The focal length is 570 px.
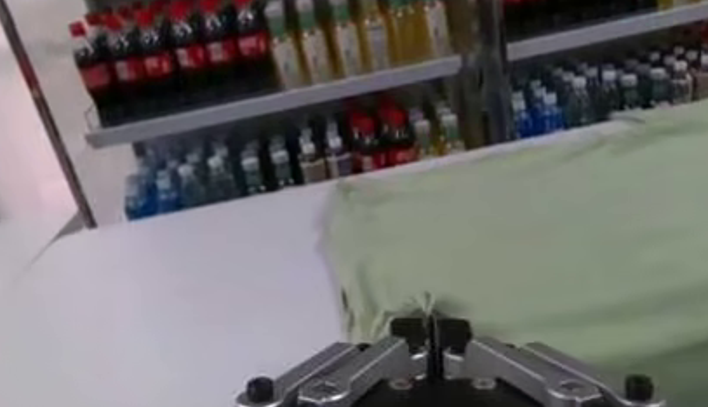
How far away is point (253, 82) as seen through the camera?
132.7 cm

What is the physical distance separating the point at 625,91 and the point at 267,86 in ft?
2.909

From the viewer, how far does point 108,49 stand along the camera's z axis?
1.254 metres

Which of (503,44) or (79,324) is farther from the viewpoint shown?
(503,44)

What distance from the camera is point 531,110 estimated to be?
1.432 m

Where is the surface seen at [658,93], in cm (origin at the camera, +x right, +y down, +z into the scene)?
(77.7, -28.1, 138.6)

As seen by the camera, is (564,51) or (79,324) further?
(564,51)

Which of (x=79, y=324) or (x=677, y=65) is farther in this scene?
(x=677, y=65)

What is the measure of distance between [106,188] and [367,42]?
0.847 metres

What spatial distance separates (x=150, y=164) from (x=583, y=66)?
1.154m

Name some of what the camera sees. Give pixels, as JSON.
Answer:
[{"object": "fabric", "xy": [656, 232]}]

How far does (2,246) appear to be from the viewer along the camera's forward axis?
2.039 ft

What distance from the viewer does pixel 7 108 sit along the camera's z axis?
1882mm

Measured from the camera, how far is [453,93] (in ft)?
4.748

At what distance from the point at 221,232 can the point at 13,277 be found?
7.63 inches

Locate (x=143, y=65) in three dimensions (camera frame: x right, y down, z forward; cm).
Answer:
(-45.4, -30.1, 126.8)

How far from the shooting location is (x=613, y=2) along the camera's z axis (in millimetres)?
1336

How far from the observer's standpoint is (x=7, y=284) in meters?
0.544
